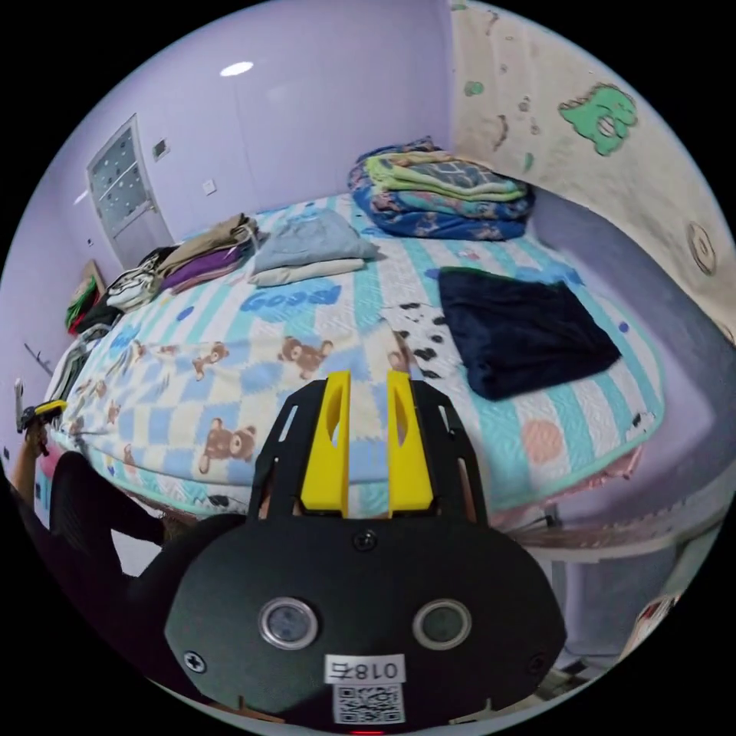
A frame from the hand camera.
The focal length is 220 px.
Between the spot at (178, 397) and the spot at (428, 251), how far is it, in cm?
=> They're about 74.5 centimeters apart.
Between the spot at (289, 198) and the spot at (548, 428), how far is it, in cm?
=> They're about 182.9 centimeters apart.
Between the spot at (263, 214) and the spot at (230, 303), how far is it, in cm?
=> They're about 115.4 centimeters apart.
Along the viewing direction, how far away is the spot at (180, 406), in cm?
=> I'd say 30.5 centimeters.
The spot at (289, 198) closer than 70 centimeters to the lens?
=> No.
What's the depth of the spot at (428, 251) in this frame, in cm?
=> I'd estimate 59.0 centimeters.
